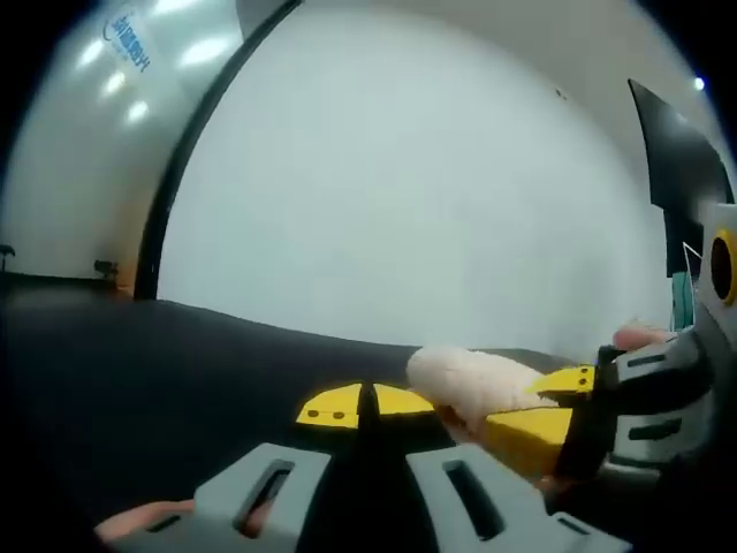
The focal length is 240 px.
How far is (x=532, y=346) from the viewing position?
2.424ft

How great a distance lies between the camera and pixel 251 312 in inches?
22.73

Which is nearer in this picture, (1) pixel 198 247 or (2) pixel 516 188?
(1) pixel 198 247

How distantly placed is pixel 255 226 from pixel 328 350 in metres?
0.38

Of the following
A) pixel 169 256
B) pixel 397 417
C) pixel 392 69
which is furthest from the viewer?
pixel 392 69

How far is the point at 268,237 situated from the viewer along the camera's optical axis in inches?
23.05

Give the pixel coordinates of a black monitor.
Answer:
[674,161]

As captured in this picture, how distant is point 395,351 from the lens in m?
0.54

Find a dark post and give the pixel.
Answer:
[176,164]

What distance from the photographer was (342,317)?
62.0 cm

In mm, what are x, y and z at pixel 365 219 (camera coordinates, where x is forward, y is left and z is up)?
(631, 23, 155)

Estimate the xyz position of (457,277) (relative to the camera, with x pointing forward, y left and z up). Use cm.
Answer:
(67.8, -24.1, 0.4)

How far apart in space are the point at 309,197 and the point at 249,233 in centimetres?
18.5

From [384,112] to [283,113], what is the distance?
314mm

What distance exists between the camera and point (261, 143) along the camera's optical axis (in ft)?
1.89

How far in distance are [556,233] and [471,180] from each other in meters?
0.44

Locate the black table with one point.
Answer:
(173,369)

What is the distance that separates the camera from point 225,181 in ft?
1.83

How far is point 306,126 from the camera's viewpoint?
1.973ft

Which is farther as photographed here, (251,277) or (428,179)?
(428,179)
